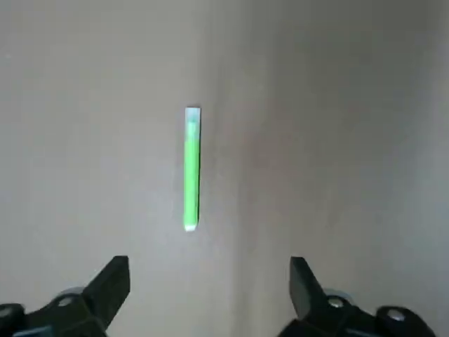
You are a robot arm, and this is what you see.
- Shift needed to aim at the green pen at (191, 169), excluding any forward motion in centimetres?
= left by 3.1 / up by 3.6
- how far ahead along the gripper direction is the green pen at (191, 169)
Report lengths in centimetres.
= 14.3
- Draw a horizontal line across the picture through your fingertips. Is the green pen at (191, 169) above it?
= yes
